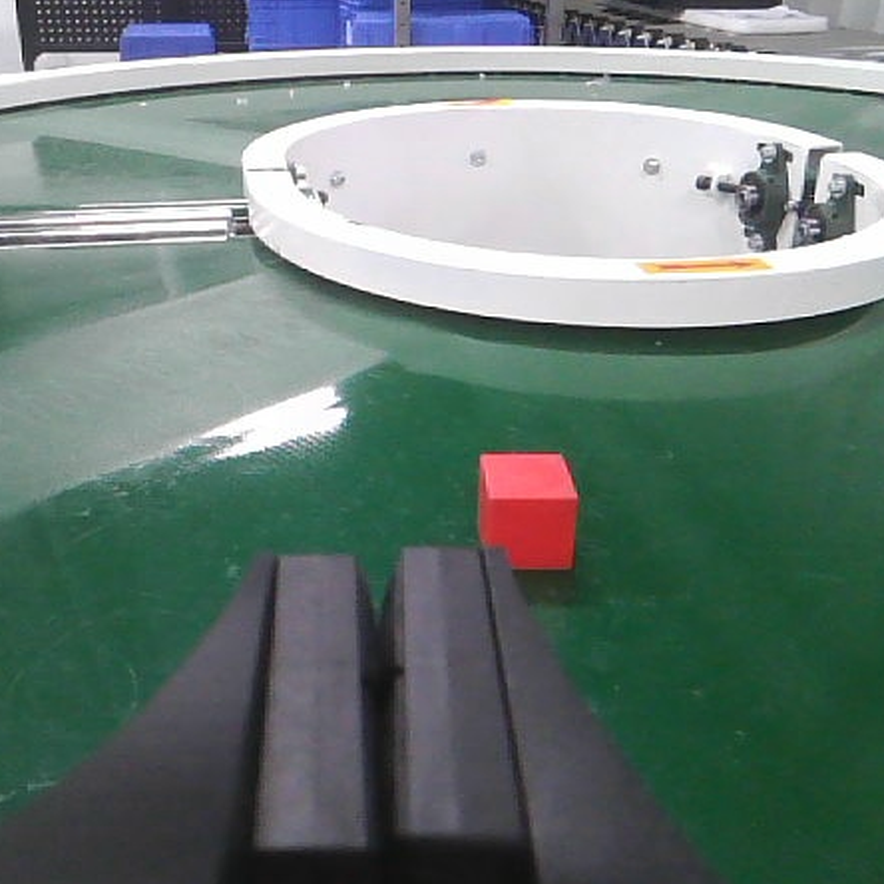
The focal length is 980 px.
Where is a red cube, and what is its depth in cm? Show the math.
Location: (528, 508)
Edge pixels: (528, 452), (528, 570)
Span in the image = 570 − 452 = 118 px
Actual span ≈ 4.8 cm
Depth = focal length × actual span / span in the image = 980 × 4.8 / 118 = 39.9 cm
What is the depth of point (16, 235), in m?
0.828
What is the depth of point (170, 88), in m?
1.535
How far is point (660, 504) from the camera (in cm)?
44.7
